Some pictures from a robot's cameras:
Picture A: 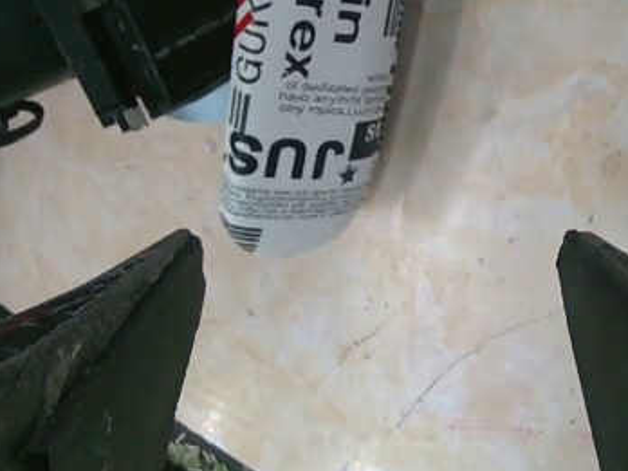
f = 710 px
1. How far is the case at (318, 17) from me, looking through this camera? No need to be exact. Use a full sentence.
The camera sees the case at (318, 17) at a depth of 24 cm.
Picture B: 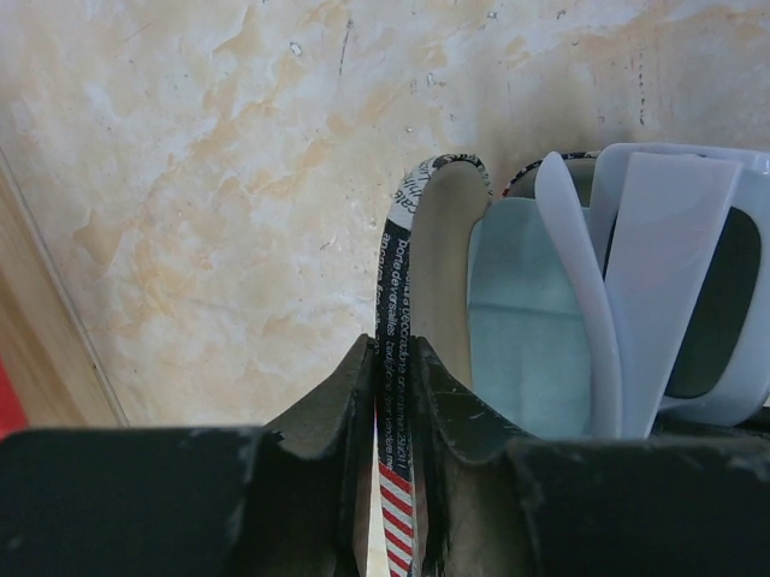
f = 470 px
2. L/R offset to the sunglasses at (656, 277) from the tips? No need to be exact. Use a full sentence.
For the fingers to line up with the sunglasses at (656, 277), the hand should shift 5 cm right.
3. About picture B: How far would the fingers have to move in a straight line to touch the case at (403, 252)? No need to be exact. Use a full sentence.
The distance from the fingertips to the case at (403, 252) is 4 cm.
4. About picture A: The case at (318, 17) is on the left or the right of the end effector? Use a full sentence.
The case at (318, 17) is positioned to the gripper's left.
